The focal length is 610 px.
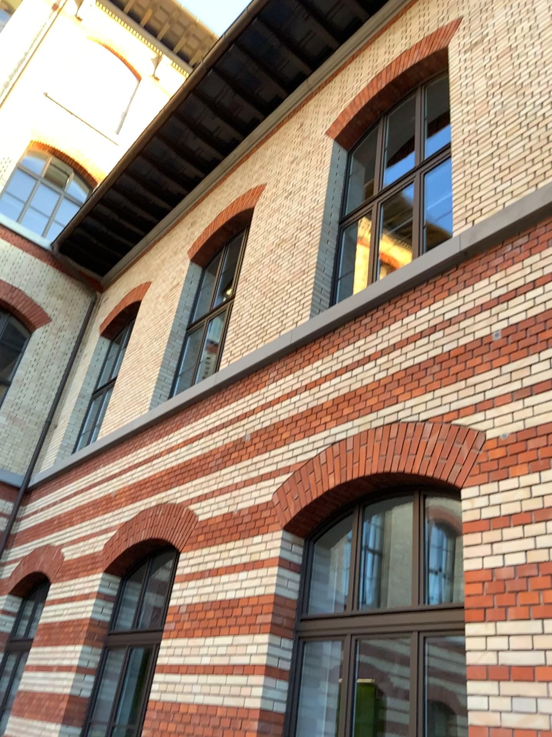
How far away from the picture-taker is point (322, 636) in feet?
14.7

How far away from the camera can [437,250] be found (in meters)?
4.85

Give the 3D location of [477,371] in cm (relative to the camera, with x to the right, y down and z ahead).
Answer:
(135, 7, 409)

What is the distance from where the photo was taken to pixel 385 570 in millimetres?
4324

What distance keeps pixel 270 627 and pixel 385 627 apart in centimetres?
100

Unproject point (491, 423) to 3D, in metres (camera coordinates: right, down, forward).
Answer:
(1.36, 0.39, 3.83)

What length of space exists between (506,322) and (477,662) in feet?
6.80

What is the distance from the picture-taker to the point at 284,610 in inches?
183

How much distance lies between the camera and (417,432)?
4.34 meters

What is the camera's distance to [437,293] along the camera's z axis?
4781 millimetres

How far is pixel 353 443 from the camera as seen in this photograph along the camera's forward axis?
190 inches

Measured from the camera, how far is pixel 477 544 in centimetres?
354

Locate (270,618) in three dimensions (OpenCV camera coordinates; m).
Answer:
(-0.04, 1.98, 4.70)

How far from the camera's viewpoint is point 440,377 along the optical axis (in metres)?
4.37

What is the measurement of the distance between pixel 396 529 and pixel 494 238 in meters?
2.23

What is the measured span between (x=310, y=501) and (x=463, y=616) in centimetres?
166
